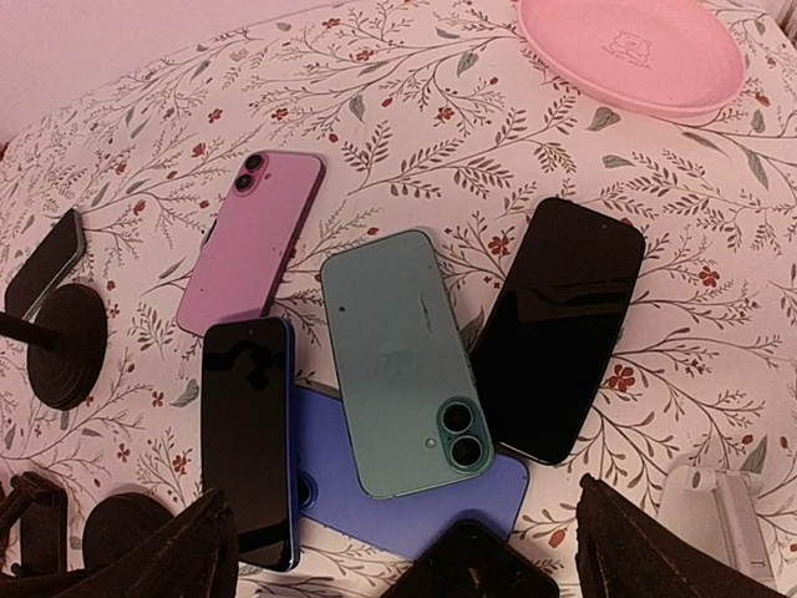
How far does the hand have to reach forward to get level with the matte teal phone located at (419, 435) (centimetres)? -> 9.5 cm more.
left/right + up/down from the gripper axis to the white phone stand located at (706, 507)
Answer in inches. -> Move the gripper 6.7 in right and 3.7 in down.
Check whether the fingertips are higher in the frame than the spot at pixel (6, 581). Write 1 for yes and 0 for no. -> 1.
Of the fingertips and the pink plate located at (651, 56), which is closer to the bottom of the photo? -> The fingertips are closer to the bottom edge than the pink plate located at (651, 56).
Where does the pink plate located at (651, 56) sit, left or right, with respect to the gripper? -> Right.
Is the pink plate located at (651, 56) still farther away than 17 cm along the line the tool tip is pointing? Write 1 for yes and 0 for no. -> 1
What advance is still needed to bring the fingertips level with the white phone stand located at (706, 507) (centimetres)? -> Estimated 4.4 cm.
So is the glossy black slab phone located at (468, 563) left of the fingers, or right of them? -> I'd say right.
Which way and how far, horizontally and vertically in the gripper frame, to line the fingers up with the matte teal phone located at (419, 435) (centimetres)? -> Aligning the claw with the matte teal phone located at (419, 435) in the gripper's own frame takes 0.8 cm right and 6.4 cm down.
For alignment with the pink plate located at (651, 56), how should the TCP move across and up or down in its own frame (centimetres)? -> Aligning the claw with the pink plate located at (651, 56) in the tool frame takes 20.9 cm right and 15.2 cm up.
